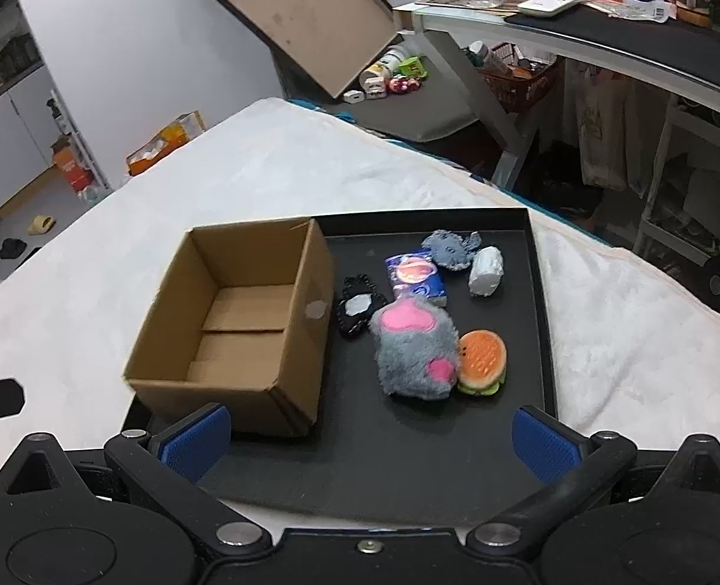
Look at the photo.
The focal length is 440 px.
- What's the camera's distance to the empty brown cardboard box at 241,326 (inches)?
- around 18.8 inches
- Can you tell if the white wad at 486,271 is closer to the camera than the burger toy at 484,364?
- no
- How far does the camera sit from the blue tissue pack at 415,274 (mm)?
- around 465 millimeters
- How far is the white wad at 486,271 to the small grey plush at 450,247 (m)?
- around 0.067 meters
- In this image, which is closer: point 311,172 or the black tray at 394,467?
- the black tray at 394,467
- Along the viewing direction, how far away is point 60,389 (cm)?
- around 49.1 centimeters
